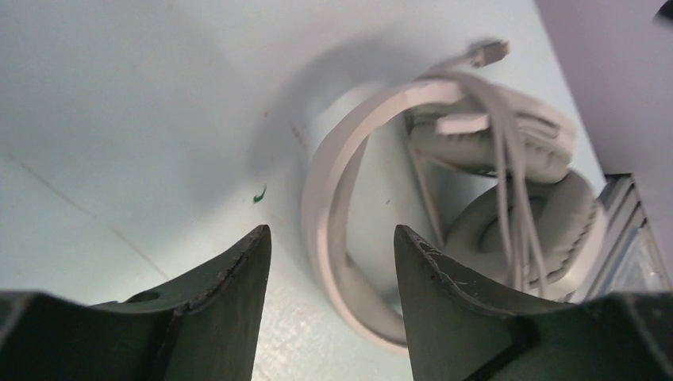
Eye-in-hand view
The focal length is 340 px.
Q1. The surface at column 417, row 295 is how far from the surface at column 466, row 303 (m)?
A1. They're about 0.039 m apart.

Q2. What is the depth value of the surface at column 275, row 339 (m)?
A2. 0.213 m or so.

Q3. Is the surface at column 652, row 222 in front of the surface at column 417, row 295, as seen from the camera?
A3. No.

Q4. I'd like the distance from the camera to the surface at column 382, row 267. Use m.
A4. 0.254 m from the camera.

